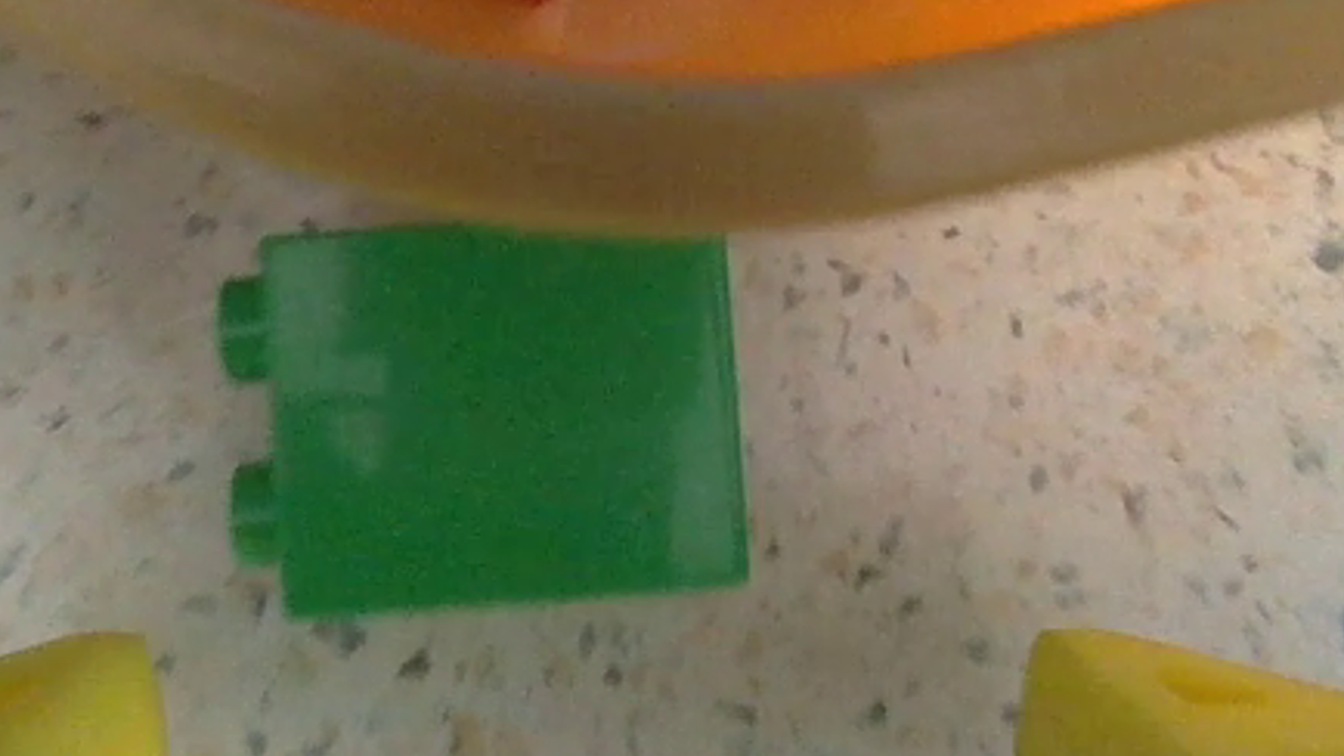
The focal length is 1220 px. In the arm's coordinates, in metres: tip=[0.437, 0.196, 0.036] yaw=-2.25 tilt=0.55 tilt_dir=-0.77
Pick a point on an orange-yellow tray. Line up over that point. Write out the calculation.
Orange-yellow tray: at (506, 122)
Where the gripper would land: (577, 634)
Error right in the picture ≈ -0.005 m
Error up in the picture ≈ 0.035 m
Picture right, in the arm's axes = (cos(yaw), sin(yaw)) = (cos(-2.25), sin(-2.25)) = (-0.628, -0.778)
Picture up, in the arm's axes = (-sin(yaw), cos(yaw)) = (0.778, -0.628)
Move = error right · picture right + error up · picture up = -0.005 · (-0.628, -0.778) + 0.035 · (0.778, -0.628) = (0.030, -0.018) m
Target = tip + move = (0.437, 0.196) + (0.030, -0.018) = (0.467, 0.178) m
Distance to move = √(0.030² + (-0.018)²) = 0.035 m
Already lined up (within 0.02 m)? 0.035 ≥ 0.02, so no
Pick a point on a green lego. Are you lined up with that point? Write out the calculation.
Green lego: at (493, 419)
Where the gripper would land: (577, 634)
Error right in the picture ≈ -0.006 m
Error up in the picture ≈ 0.021 m
Picture right, in the arm's axes = (cos(yaw), sin(yaw)) = (cos(-2.25), sin(-2.25)) = (-0.628, -0.778)
Picture up, in the arm's axes = (-sin(yaw), cos(yaw)) = (0.778, -0.628)
Move = error right · picture right + error up · picture up = -0.006 · (-0.628, -0.778) + 0.021 · (0.778, -0.628) = (0.020, -0.009) m
Target = tip + move = (0.437, 0.196) + (0.020, -0.009) = (0.457, 0.187) m
Distance to move = √(0.020² + (-0.009)²) = 0.022 m
Lined up (within 0.02 m)? 0.022 ≥ 0.02, so no
